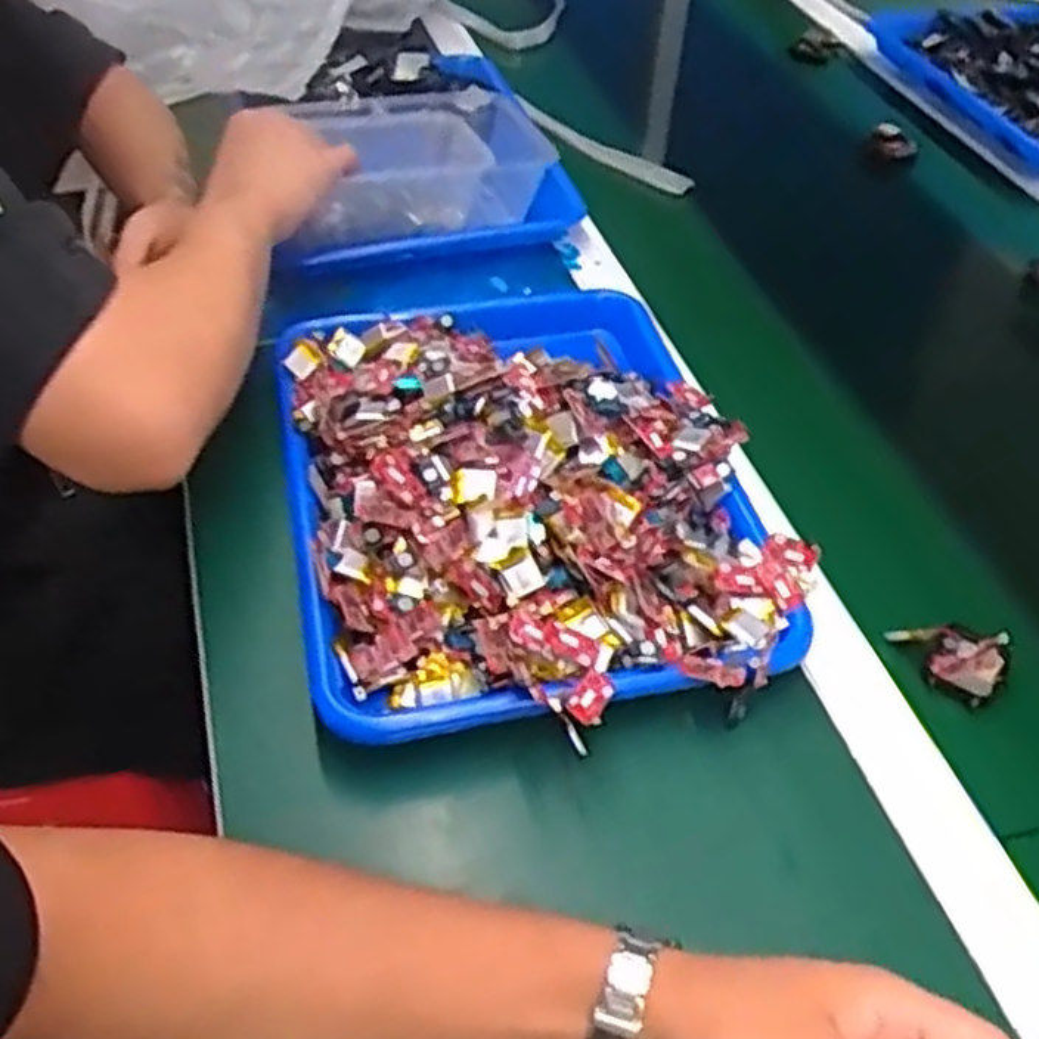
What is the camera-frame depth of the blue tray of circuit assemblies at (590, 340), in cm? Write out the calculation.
Edge pixels: (310, 697), (808, 607)
Real span across the view ≈ 28.6 cm
Span in the image = sqrt((808 - 310)^2 + (697 - 607)^2) = 506 px
Focal length ≈ 1070 px
Depth = focal length * real span / span in the image = 1070 * 28.6 / 506 = 60.5 cm
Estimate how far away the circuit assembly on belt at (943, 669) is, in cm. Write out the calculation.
Edge pixels: (883, 638), (1010, 654)
Real span across the view ≈ 6.6 cm
Span in the image = sqrt((1010 - 883)^2 + (654 - 638)^2) = 128 px
Depth = focal length * real span / span in the image = 1070 * 6.6 / 128 = 55.2 cm
